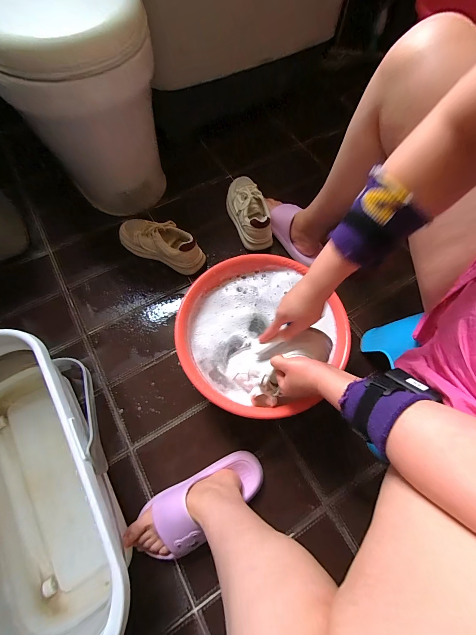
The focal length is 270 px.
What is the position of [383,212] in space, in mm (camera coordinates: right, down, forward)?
(165, -119, 310)

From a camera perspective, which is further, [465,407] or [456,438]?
[465,407]

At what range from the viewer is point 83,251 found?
823 mm

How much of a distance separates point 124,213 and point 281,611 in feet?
3.05

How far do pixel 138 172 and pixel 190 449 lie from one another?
70.2 centimetres

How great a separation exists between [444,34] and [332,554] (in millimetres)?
827

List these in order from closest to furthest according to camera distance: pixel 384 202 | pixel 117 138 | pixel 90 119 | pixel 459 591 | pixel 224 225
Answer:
pixel 459 591 → pixel 384 202 → pixel 90 119 → pixel 117 138 → pixel 224 225

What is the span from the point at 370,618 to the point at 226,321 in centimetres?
49.4

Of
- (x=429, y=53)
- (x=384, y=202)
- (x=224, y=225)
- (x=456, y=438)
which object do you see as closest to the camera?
(x=456, y=438)

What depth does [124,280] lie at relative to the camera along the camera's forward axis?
769 mm

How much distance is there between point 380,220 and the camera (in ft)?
1.03

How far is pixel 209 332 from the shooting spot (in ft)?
2.02

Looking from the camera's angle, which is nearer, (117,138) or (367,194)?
(367,194)

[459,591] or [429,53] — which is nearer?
[459,591]

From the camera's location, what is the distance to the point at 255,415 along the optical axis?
19.86 inches

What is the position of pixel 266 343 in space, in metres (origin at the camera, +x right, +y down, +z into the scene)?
(0.053, 0.047, 0.502)

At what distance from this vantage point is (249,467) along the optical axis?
54.9 centimetres

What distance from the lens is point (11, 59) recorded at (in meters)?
0.43

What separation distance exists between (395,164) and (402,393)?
25.8 cm

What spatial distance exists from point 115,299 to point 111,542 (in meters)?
0.53

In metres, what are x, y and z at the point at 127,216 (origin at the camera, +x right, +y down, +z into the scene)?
(-0.348, -0.320, 0.865)

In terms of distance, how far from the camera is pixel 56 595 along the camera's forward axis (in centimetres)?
46.4

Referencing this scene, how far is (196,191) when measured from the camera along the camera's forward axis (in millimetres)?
903
